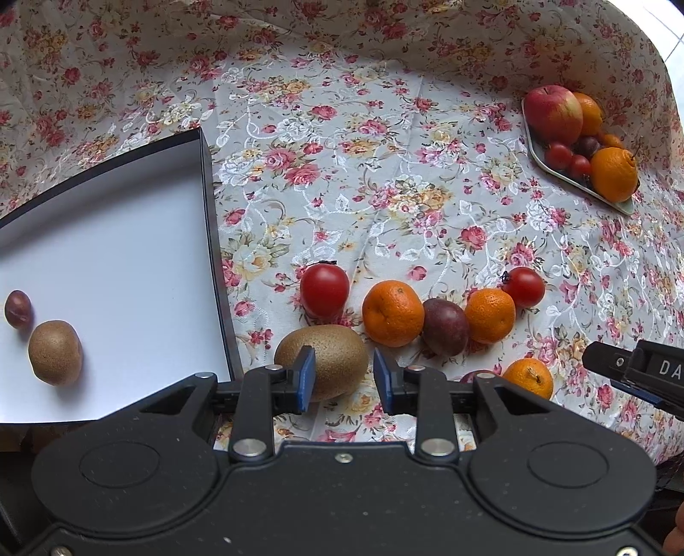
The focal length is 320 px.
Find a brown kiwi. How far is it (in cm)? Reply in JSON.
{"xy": [340, 348], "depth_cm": 17.0}
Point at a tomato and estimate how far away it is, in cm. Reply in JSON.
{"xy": [324, 284], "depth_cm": 20.2}
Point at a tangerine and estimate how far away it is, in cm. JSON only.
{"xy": [393, 309], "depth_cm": 19.1}
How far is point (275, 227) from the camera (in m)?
0.241
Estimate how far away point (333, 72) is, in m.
0.317
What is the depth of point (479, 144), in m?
0.293
